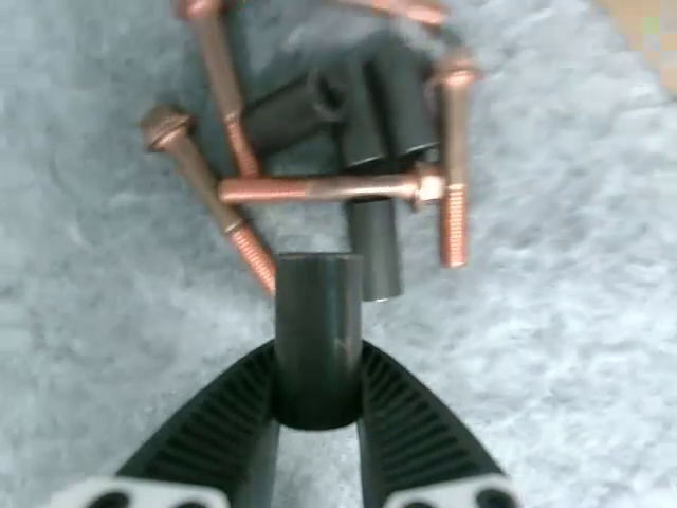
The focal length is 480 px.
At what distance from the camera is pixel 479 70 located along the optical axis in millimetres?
169

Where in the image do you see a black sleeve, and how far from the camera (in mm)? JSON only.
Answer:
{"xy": [318, 307], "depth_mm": 105}

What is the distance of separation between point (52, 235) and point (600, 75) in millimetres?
203

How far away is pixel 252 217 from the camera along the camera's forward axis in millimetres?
172

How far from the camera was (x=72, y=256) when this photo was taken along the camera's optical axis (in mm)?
171

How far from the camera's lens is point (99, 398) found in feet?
0.58

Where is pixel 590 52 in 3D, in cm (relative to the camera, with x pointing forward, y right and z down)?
(17.0, 8.6, -7.2)

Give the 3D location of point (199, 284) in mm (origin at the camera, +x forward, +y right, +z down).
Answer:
(174, -55, 11)

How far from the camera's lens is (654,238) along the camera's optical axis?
17.8cm

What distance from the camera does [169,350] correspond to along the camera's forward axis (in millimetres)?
175

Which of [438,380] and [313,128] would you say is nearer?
[313,128]

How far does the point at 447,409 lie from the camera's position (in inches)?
3.84

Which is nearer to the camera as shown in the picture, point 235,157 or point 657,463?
point 235,157

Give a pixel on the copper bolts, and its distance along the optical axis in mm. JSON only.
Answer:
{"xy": [329, 191], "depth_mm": 163}

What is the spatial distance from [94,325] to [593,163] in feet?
0.62

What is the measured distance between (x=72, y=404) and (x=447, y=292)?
14.4 cm

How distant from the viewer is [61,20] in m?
0.16

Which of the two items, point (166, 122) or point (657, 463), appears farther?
point (657, 463)

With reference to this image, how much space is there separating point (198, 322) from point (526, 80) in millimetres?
146
